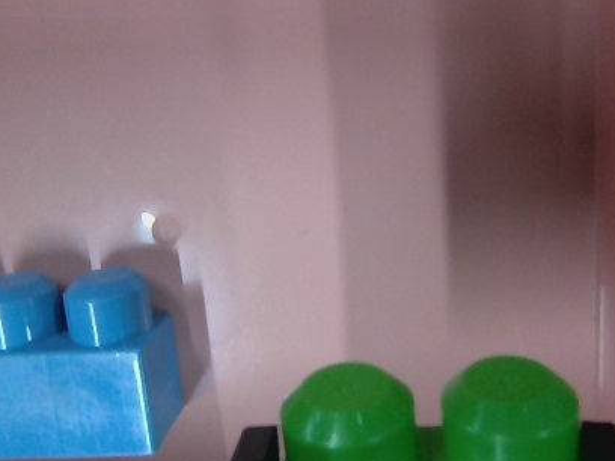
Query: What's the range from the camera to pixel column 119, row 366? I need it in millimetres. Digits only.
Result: 236
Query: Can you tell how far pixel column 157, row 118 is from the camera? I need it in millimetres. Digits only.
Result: 247
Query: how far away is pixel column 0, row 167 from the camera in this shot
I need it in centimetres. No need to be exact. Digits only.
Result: 26
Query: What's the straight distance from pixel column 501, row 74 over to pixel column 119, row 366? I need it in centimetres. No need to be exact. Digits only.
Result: 16
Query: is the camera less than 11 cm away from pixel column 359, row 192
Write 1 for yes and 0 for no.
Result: 0
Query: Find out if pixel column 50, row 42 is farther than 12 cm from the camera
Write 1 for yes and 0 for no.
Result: 1
